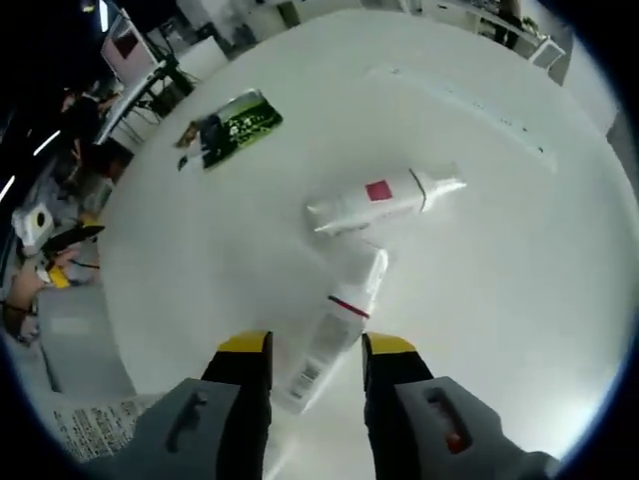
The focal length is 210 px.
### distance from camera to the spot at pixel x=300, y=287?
16cm

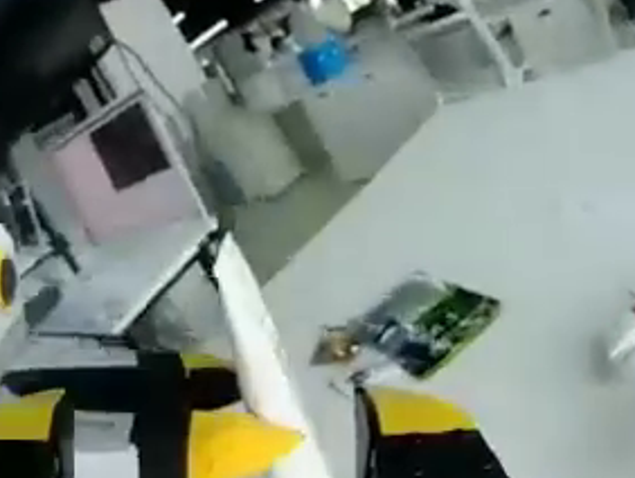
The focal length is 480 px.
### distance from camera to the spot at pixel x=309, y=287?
72cm

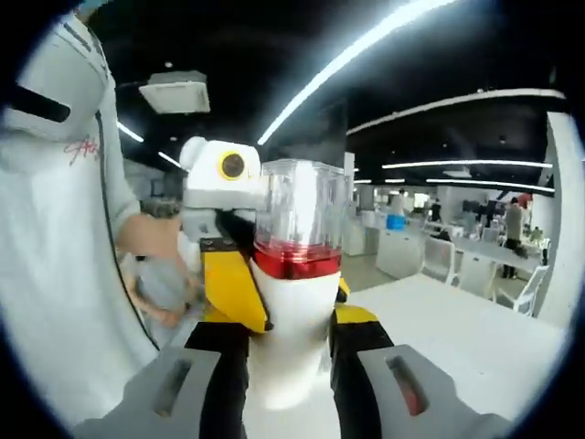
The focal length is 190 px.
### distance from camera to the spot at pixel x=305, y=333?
8cm

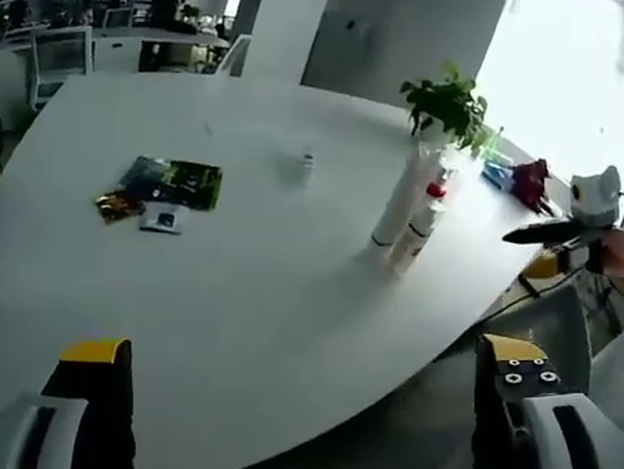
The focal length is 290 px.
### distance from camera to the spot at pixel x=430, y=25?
219cm

